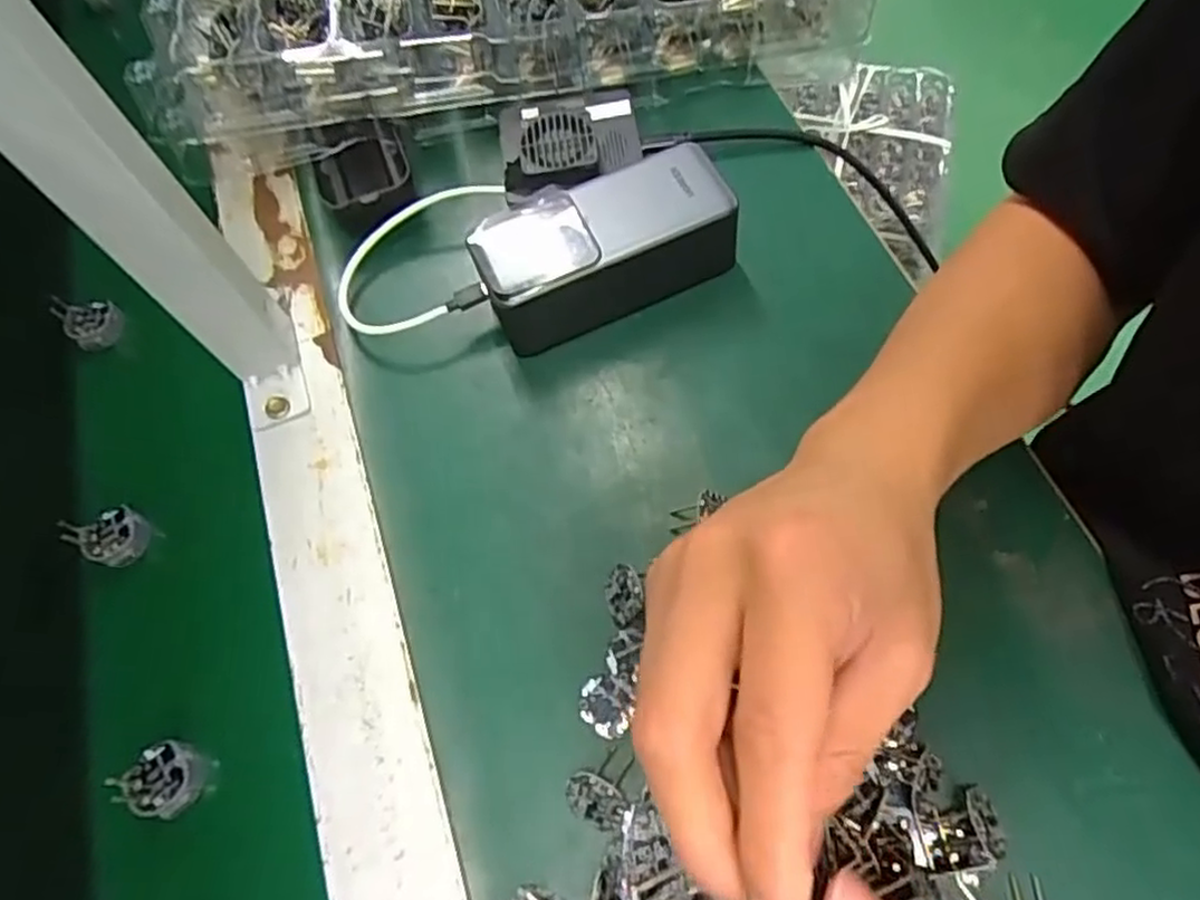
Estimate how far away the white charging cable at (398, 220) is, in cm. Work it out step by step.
Endpoints: (346, 325), (503, 187)
Real span: about 11.4 cm
Span in pixels = sqrt((503 - 346)^2 + (325 - 187)^2) = 209 px
Focal length: about 780 px
Depth = focal length * real span / span in pixels = 780 * 11.4 / 209 = 42.5 cm
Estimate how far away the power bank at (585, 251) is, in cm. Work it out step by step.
Endpoints: (487, 299), (732, 192)
Real span: about 14.0 cm
Span in pixels = sqrt((732 - 487)^2 + (299 - 192)^2) = 267 px
Depth = focal length * real span / span in pixels = 780 * 14.0 / 267 = 40.9 cm
